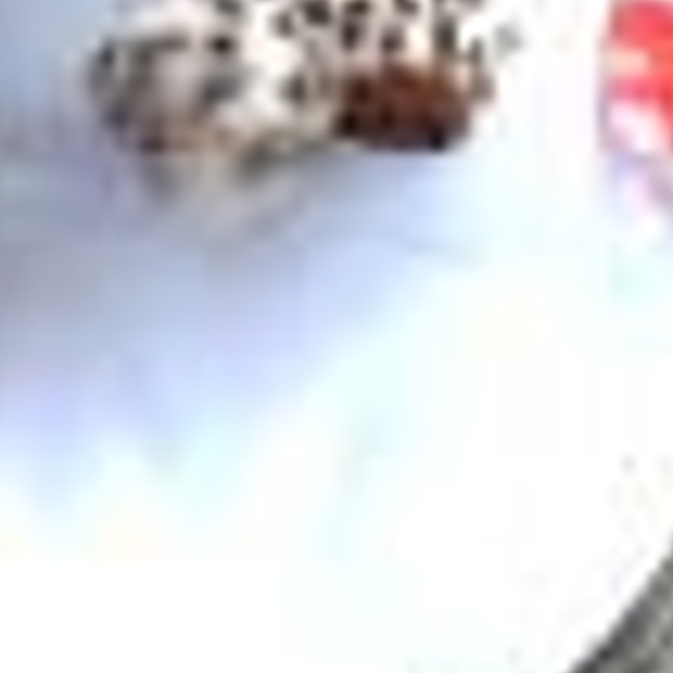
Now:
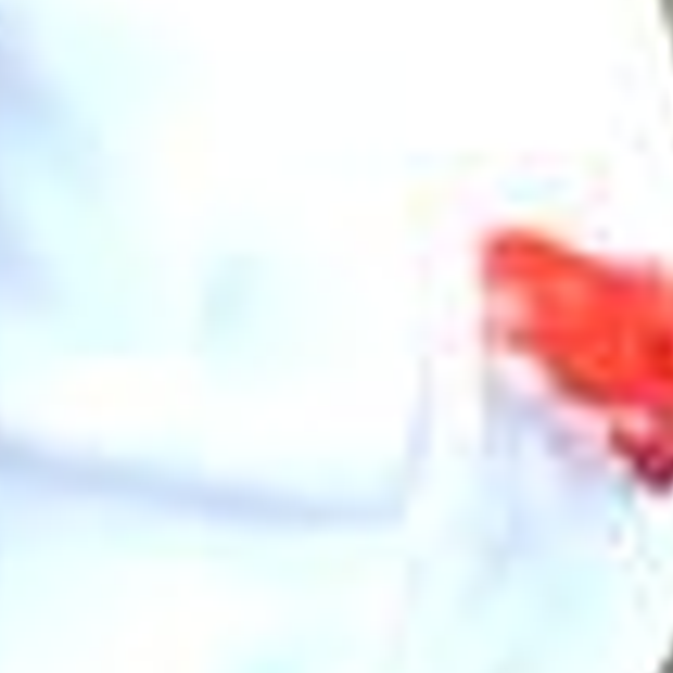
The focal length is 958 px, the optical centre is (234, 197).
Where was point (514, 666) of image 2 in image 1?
[614, 412]
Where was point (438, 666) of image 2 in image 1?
[550, 406]
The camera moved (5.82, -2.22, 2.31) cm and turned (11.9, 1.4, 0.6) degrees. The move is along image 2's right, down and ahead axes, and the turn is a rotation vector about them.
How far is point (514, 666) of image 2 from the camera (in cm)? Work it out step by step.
Same point in image 1: (614, 412)
Lens distortion: too large to triangulate
Depth ≈ 45.5 cm
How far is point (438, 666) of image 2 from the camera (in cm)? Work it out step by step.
Same point in image 1: (550, 406)
Lens distortion: too large to triangulate
Depth ≈ 43.5 cm
